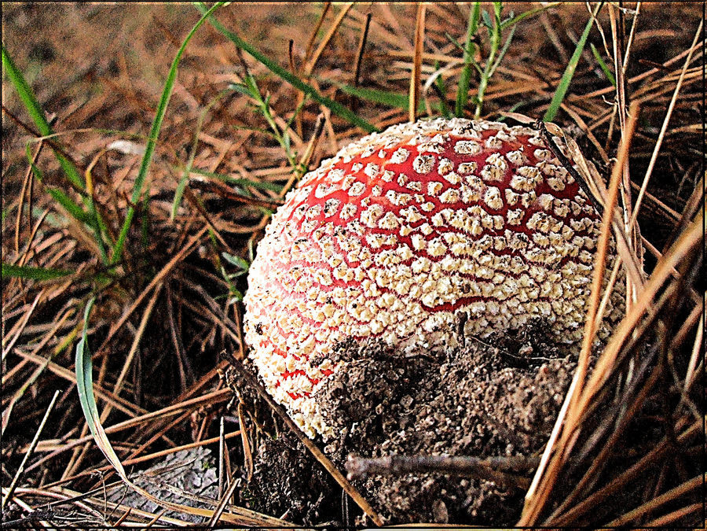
Say which is more distant from the camera: the green grass blade located at (60, 157) or the twig located at (664, 127).
Answer: It's the green grass blade.
Depth to the dark soil clump, please.
Answer: It's about 16.8 centimetres away.
